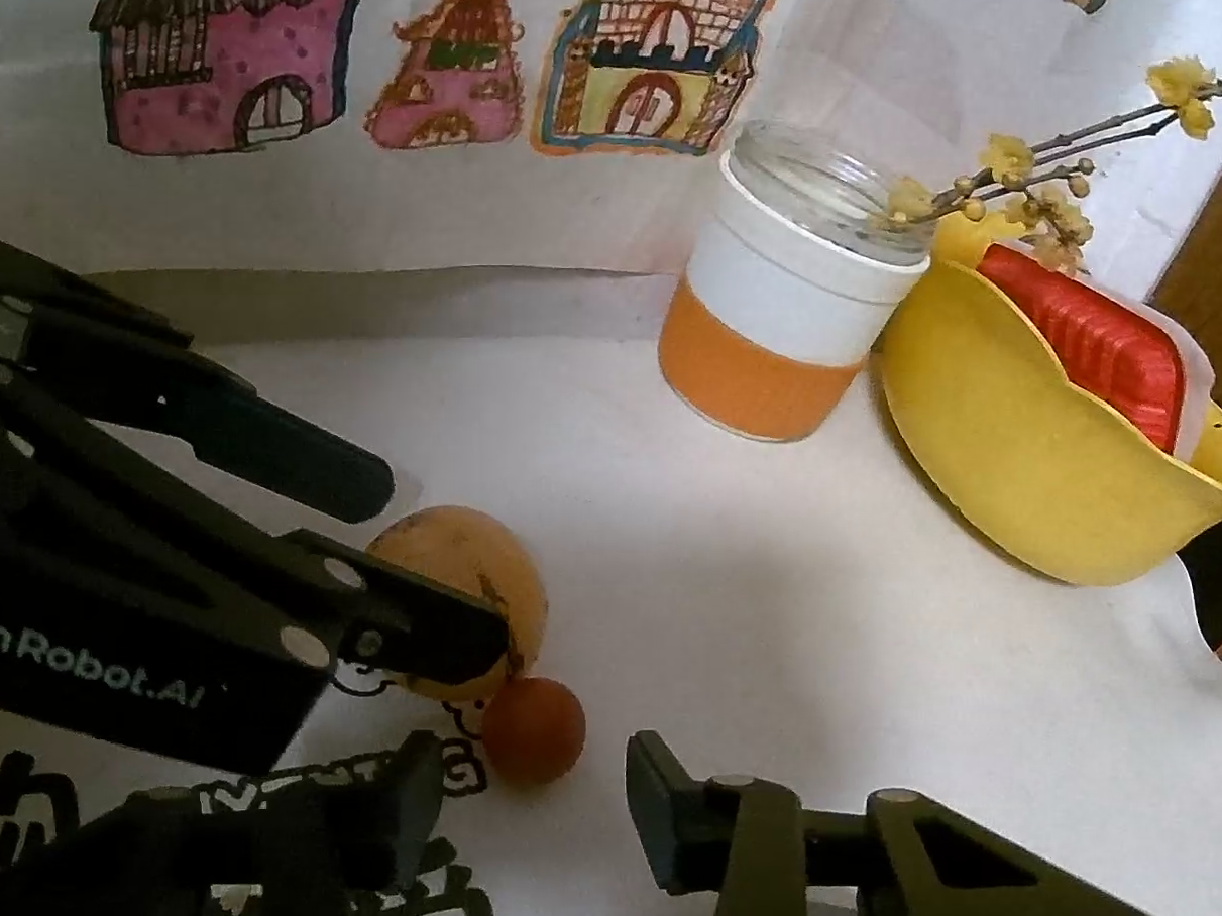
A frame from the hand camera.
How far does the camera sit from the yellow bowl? Somewhere near 0.231 m.
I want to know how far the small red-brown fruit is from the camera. Its depth is about 0.165 m.
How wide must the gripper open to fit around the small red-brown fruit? 0.024 m or so.
